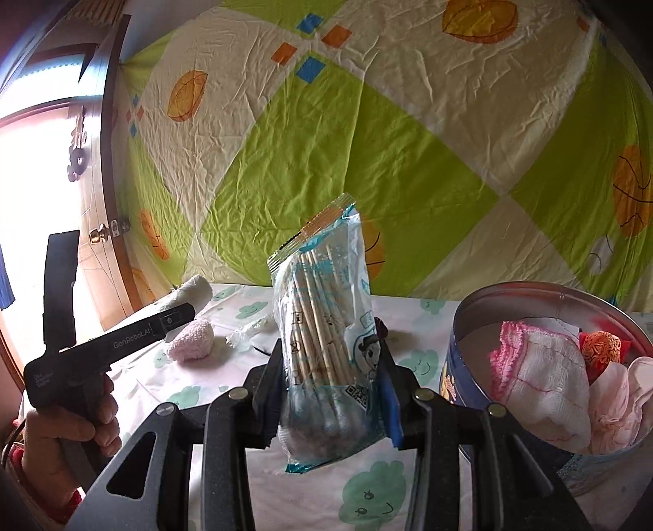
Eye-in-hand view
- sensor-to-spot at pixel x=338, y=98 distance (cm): 28
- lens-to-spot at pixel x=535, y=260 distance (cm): 29
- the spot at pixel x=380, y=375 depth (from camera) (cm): 9
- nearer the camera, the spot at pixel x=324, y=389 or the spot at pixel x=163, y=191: spot at pixel x=324, y=389
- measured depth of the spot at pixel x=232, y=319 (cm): 41
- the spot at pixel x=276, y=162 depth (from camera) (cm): 36
